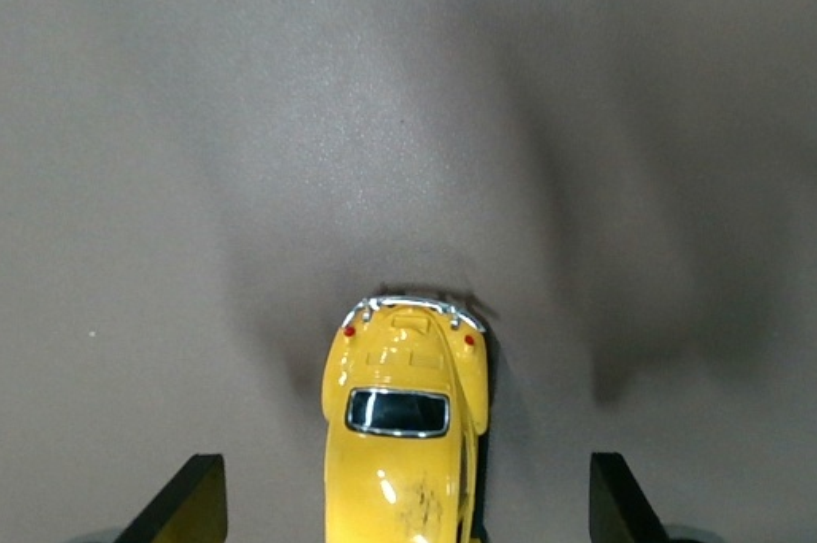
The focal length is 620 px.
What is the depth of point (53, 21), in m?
0.171
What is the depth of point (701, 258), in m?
0.167
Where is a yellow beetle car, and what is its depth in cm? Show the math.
Location: (406, 392)
Edge pixels: (326, 450), (477, 451)
Span in pixels = sqrt((477 - 326)^2 + (451 - 450)^2) = 151 px
Actual span ≈ 3.8 cm
Distance from the camera = focal length * actual span / span in pixels = 620 * 3.8 / 151 = 15.6 cm
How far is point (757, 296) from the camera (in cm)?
16.7
